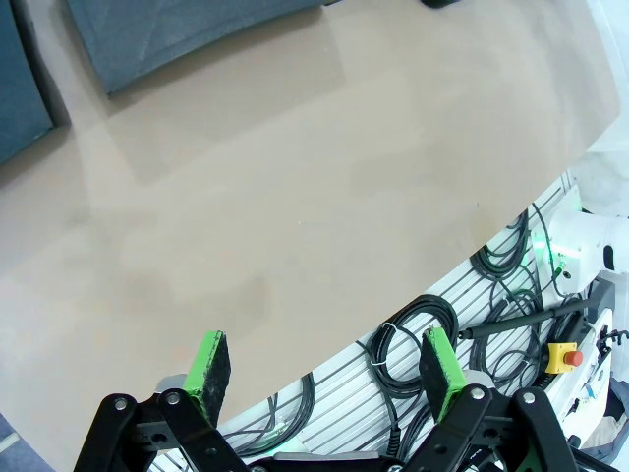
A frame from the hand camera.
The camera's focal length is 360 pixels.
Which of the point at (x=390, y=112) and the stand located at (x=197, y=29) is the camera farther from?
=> point at (x=390, y=112)
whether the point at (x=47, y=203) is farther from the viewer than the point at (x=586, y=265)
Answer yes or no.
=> No
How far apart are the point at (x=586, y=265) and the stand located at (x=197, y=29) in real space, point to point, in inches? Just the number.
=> 31
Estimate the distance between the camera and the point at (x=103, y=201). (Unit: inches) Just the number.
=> 10
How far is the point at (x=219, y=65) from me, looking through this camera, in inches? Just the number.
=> 11
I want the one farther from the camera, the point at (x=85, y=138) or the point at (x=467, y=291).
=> point at (x=467, y=291)
